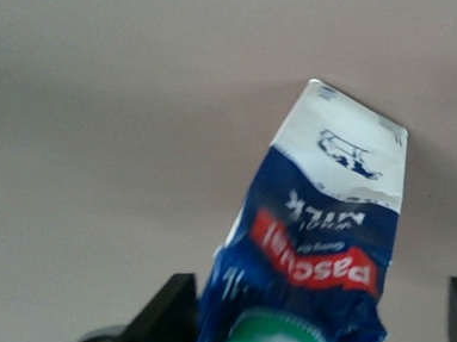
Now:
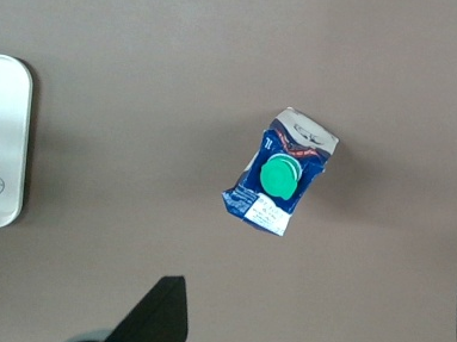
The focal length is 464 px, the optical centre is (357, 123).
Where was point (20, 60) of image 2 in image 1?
out of view
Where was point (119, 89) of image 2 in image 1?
[17, 17]
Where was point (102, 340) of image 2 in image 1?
on the gripper
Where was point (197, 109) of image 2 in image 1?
[154, 65]
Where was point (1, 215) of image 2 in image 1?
out of view
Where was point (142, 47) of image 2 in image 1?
out of view
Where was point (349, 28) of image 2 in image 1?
out of view
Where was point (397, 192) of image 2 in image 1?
out of view
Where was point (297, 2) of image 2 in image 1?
out of view
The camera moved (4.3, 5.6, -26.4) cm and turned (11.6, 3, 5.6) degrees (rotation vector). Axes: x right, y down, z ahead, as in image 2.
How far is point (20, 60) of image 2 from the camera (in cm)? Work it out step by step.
Match in image 1: out of view, so can't triangulate
Depth by eye: about 56.5 cm
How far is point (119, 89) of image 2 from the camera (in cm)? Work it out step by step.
Match in image 1: (17, 17)
Lens distortion: too large to triangulate
Depth by eye: about 56.8 cm
